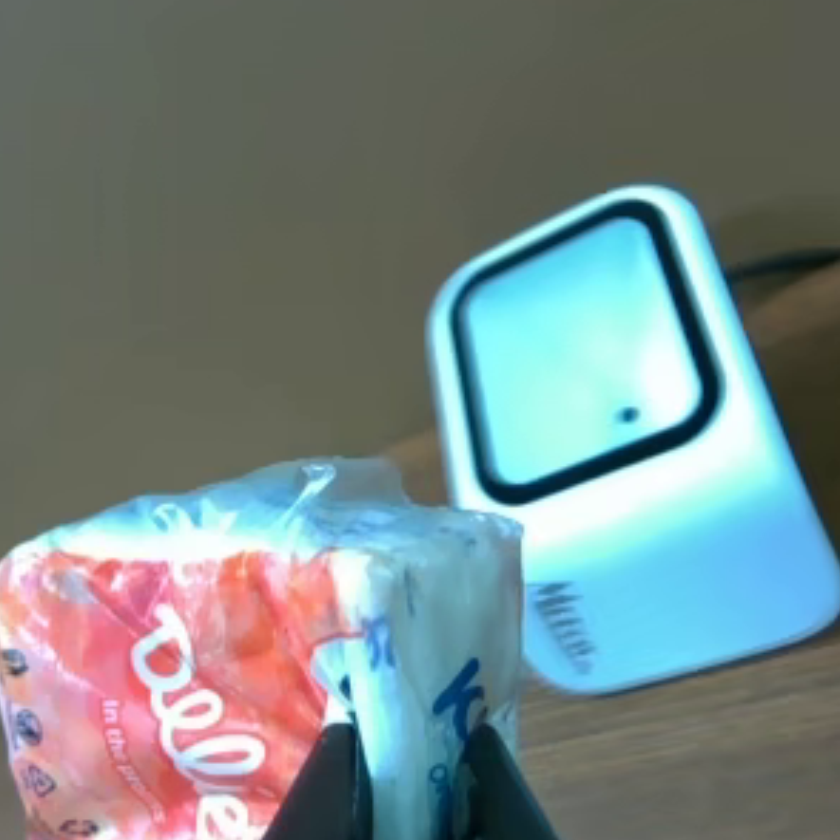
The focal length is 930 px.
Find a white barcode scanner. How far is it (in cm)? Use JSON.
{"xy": [610, 434], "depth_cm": 25.7}
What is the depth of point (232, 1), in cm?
30.8
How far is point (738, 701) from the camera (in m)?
0.256
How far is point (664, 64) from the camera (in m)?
0.307
